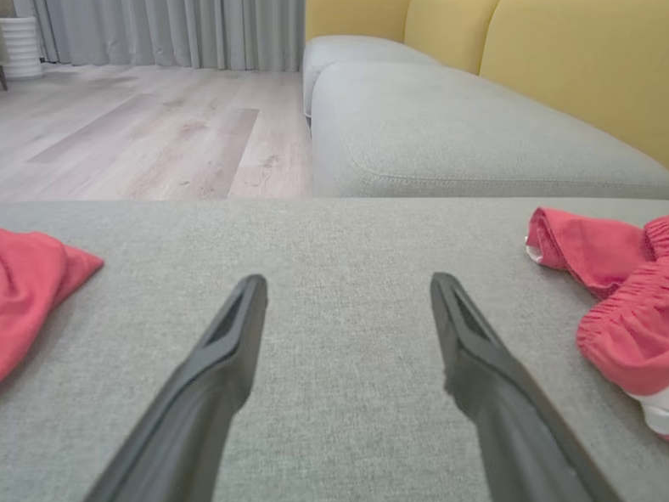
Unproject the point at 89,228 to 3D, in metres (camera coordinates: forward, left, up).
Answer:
(0.325, 0.190, 0.018)

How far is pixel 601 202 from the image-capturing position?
40.9 cm

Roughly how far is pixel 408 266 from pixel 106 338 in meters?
0.18

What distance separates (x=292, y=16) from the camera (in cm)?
324.4

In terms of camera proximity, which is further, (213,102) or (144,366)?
(213,102)

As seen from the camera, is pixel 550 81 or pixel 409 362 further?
pixel 550 81

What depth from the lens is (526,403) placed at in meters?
0.07

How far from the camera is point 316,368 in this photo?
198mm

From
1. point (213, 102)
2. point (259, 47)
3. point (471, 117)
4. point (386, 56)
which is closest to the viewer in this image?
point (471, 117)

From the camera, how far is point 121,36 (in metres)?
3.22

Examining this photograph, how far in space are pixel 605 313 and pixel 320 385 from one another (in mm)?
142

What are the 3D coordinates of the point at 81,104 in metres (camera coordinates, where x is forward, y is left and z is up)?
(2.165, 1.309, 0.759)

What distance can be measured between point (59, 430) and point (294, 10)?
3.62 m

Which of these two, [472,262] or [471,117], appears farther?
[471,117]

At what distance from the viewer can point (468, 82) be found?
1094 mm

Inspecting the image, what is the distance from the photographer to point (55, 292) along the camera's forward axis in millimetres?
220

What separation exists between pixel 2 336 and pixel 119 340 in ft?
0.16

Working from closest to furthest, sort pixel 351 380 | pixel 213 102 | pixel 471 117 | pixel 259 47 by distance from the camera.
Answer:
pixel 351 380 → pixel 471 117 → pixel 213 102 → pixel 259 47

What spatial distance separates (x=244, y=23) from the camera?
3.24 meters

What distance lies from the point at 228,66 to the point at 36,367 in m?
3.62

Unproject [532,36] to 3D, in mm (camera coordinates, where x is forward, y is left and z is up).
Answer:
(1165, -570, 616)

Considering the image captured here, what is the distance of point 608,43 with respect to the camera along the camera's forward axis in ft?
2.84

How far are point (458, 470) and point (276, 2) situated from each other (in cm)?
366.5
